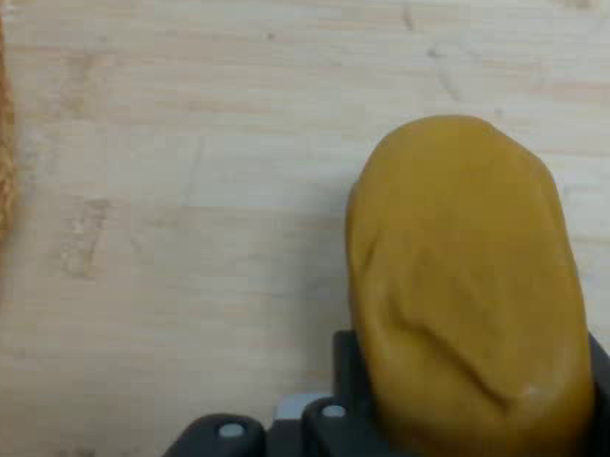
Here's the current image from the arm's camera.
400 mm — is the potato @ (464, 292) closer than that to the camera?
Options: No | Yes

Yes

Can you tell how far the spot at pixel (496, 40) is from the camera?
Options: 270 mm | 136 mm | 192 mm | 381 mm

270 mm

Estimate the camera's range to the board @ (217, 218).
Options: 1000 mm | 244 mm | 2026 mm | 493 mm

244 mm

